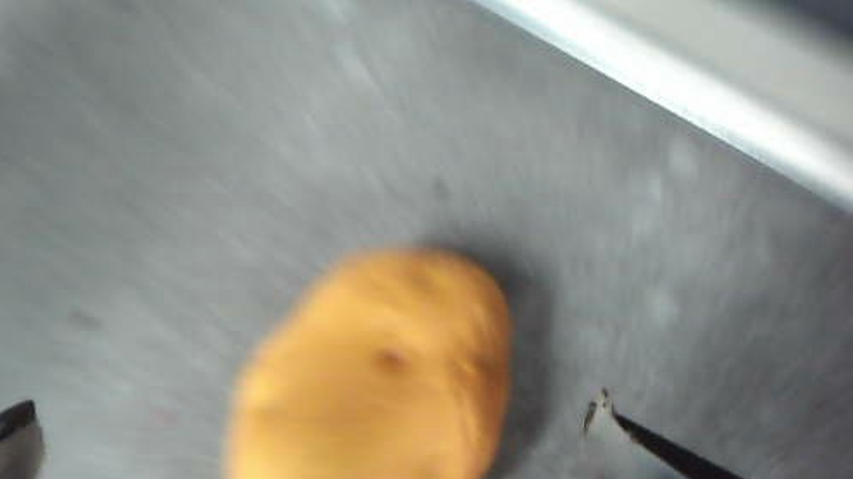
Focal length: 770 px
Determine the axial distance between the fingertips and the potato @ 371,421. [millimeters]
35 millimeters

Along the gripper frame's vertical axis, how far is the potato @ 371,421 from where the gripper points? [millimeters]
22 millimeters down

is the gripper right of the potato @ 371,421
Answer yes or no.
no

